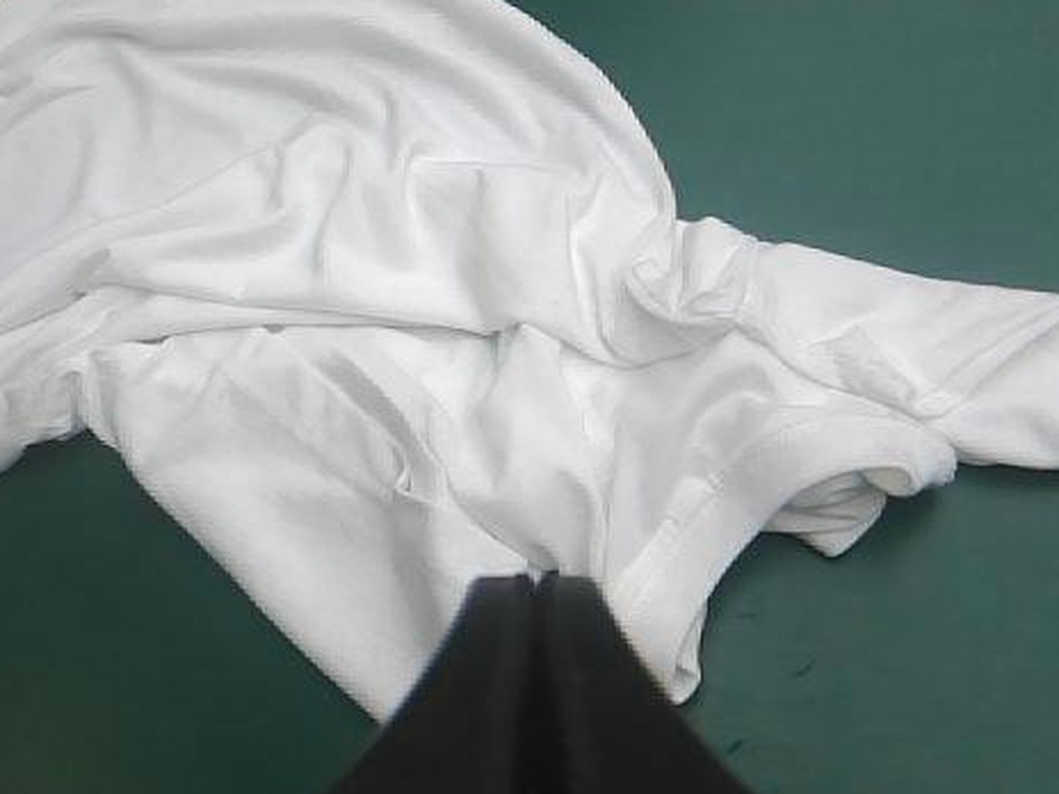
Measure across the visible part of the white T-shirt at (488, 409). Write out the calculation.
True size ≈ 26.2 cm
Edges: (376, 712), (609, 85)
Apparent size = √((609 - 376)² + (712 - 85)²) = 669 px
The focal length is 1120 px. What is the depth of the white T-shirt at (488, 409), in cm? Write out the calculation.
Depth = focal length · true size / apparent size = 1120 · 26.2 / 669 = 43.9 cm
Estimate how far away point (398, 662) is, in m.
0.384
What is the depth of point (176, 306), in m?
0.445
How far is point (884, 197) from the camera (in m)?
0.432
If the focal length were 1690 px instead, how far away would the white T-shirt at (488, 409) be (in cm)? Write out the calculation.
Depth = focal length · true size / apparent size = 1690 · 26.2 / 669 = 66.2 cm
